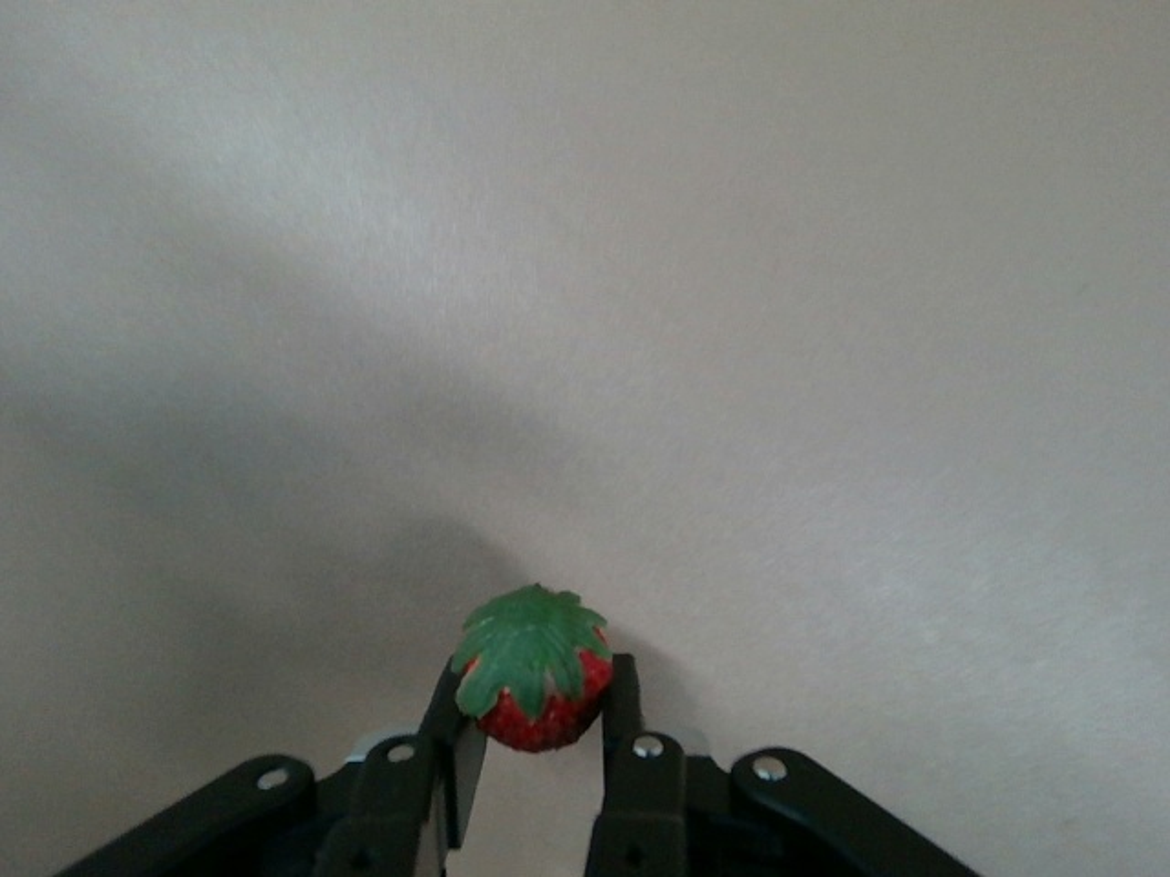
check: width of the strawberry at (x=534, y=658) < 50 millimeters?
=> Yes.
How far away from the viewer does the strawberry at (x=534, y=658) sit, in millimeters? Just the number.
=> 138
